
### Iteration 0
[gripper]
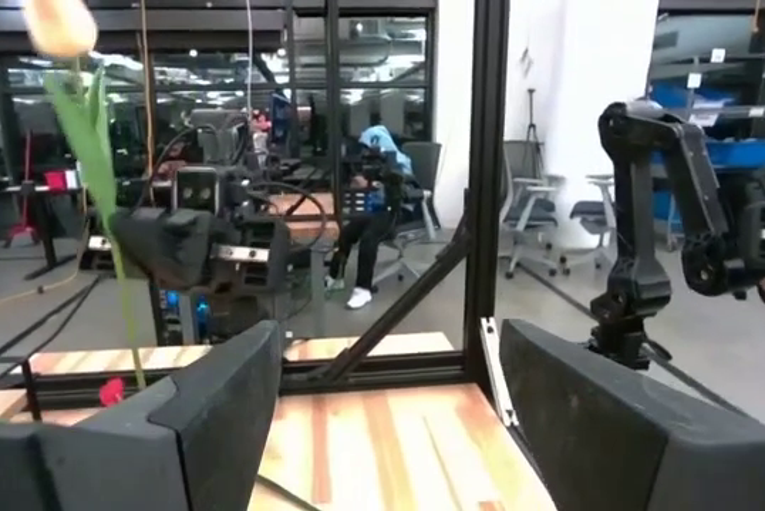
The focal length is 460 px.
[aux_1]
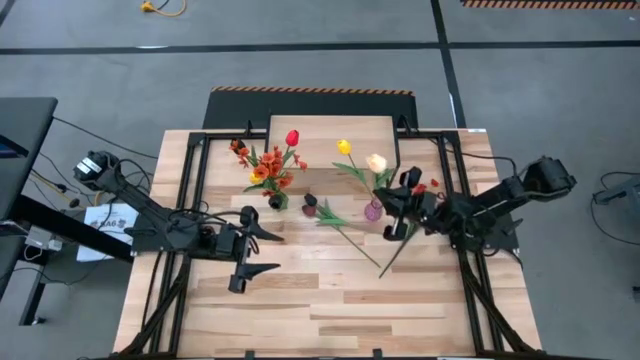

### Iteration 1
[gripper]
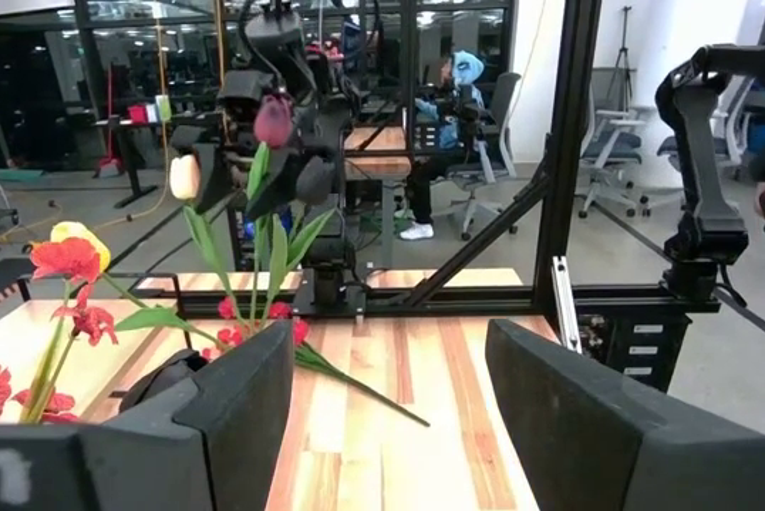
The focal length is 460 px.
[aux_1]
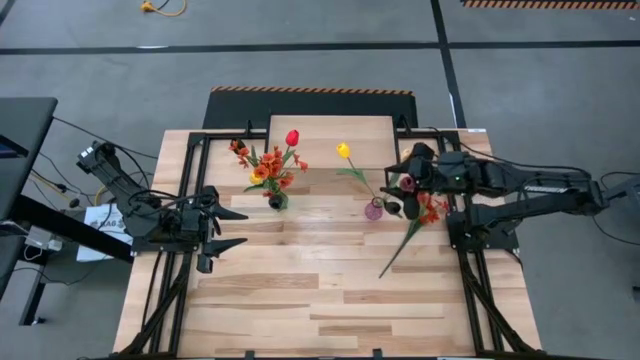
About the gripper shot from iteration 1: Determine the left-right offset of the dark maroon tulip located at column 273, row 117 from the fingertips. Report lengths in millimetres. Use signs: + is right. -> -87
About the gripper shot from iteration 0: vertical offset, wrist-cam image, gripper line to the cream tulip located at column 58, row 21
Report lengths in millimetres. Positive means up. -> 93
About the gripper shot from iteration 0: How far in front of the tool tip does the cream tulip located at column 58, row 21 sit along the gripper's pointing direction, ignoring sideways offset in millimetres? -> 185
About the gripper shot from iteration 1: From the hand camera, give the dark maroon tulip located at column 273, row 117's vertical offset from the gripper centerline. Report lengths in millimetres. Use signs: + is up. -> 34
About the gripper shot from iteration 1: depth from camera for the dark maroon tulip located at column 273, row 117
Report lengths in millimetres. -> 439
